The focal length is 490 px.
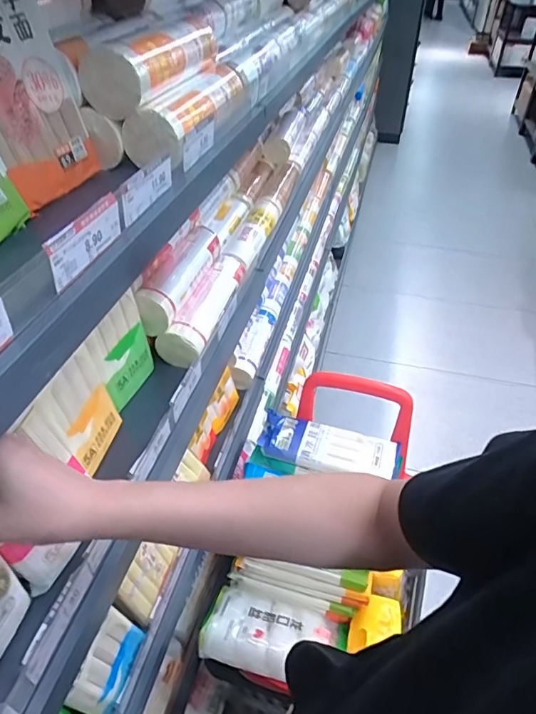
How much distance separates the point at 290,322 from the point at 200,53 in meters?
1.215

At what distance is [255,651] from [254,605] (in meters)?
0.091

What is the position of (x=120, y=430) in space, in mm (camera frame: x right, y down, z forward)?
(-205, 103, 679)

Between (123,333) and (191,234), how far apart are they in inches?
10.83

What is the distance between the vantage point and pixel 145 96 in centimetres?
52.0

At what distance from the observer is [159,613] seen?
759 millimetres

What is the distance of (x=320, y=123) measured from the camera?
1.602 metres

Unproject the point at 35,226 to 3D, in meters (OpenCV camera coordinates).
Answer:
(-0.223, -0.125, 0.468)

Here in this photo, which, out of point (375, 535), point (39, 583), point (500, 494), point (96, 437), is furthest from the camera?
point (96, 437)

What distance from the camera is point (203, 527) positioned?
1.285 ft

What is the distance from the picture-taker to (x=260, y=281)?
1051mm

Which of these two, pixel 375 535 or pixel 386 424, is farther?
pixel 386 424

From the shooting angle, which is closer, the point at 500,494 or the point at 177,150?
the point at 500,494

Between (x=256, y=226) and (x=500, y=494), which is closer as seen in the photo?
(x=500, y=494)

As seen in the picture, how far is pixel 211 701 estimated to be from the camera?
1.158 metres

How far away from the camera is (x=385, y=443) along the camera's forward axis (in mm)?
1010

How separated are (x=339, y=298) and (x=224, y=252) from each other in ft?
6.673

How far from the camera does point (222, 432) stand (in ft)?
3.460

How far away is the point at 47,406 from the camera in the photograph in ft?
1.717

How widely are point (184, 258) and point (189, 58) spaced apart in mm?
280

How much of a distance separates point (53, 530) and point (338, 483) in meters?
0.223

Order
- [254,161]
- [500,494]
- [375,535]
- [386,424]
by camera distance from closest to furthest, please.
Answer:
[500,494] → [375,535] → [254,161] → [386,424]

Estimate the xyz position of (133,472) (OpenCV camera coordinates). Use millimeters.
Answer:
(-158, 136, 575)
